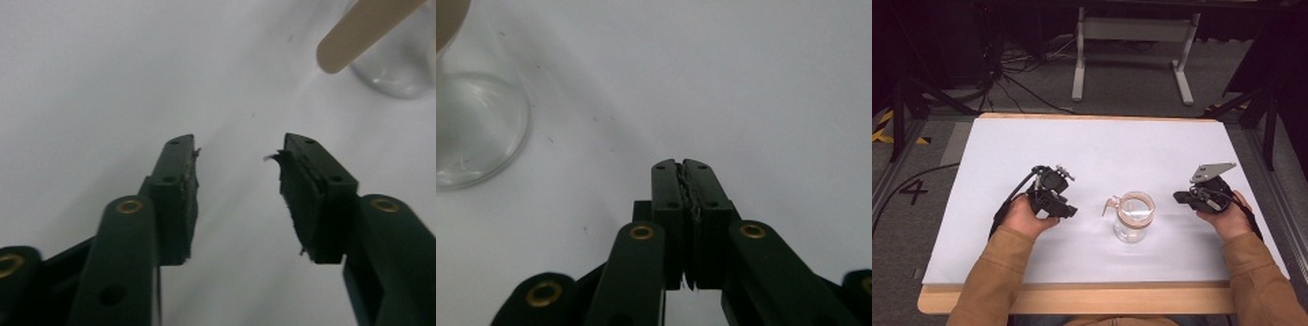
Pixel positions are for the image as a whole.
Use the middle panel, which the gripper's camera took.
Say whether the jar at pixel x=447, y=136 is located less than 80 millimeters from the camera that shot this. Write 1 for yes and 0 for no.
0
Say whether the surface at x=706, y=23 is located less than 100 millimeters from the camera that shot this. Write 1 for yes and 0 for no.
0
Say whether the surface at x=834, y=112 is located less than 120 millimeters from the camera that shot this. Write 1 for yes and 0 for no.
0
